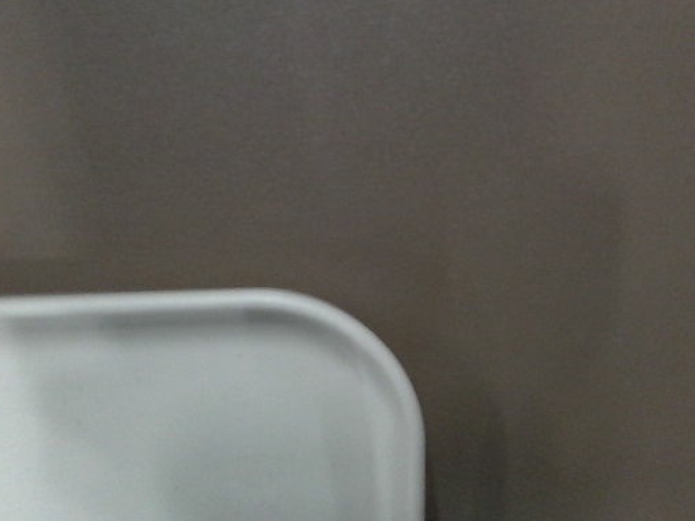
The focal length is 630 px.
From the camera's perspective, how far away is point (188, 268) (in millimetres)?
134

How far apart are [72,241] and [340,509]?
8.5cm

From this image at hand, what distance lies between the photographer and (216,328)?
5.40 inches

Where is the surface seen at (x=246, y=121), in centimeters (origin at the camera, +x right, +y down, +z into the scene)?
(-2.0, -2.8, 12.8)

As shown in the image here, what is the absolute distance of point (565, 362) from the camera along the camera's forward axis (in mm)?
141

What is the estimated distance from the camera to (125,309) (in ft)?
0.440

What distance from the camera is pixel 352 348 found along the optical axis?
13.8 cm

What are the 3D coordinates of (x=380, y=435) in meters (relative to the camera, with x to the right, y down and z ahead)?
(0.007, 0.040, 0.143)

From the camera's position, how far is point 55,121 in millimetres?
127

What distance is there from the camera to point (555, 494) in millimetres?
148

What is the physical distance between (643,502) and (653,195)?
0.074 meters

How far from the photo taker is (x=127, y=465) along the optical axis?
14.3cm

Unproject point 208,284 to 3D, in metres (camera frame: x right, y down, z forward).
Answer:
(-0.030, 0.005, 0.135)

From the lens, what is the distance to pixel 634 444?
0.146 metres

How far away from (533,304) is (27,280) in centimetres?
10.9

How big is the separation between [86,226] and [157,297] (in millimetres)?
21

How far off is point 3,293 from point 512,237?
109mm
